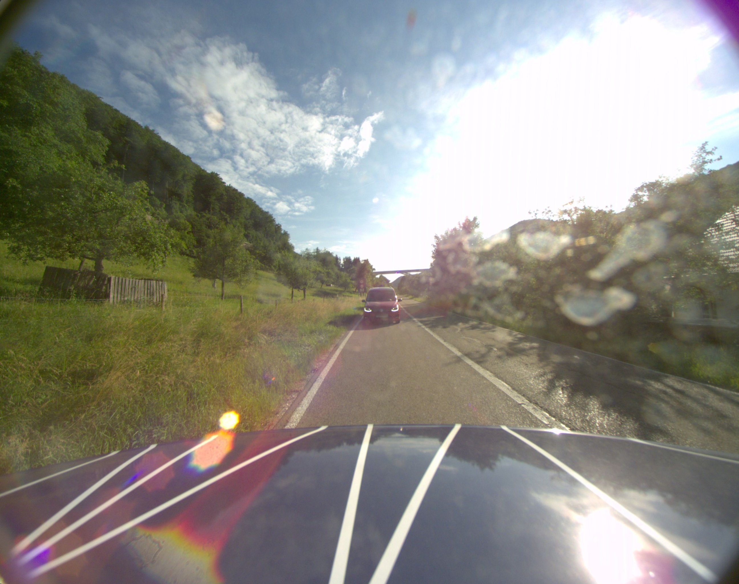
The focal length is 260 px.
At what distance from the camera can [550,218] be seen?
15.8m

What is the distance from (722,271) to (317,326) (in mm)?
19721

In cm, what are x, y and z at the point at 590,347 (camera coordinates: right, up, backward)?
(548, -131, -650)

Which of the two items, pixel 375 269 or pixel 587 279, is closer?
pixel 587 279

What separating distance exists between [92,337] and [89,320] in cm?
65

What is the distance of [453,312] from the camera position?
18.1 meters

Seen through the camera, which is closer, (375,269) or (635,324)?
(635,324)

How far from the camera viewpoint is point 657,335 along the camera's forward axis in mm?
7760

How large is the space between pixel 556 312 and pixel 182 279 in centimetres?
3258

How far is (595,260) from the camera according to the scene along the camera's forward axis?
9.69 metres

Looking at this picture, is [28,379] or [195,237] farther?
[195,237]

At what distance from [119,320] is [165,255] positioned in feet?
18.7

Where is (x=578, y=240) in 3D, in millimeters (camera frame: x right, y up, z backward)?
(8169, 2137, -10226)

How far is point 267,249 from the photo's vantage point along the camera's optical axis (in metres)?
55.0

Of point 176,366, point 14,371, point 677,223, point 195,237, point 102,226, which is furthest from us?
point 195,237

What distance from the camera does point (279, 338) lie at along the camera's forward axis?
8.01 m

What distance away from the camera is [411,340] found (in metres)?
8.72

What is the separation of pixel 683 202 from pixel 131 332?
1797cm

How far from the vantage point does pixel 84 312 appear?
5.87 m

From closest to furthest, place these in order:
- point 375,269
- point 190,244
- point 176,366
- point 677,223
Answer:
point 176,366
point 677,223
point 190,244
point 375,269

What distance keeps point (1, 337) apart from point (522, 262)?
22122 millimetres

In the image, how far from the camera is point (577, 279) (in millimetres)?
9824

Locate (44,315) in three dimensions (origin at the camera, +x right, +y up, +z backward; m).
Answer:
(-6.74, -0.43, -5.36)
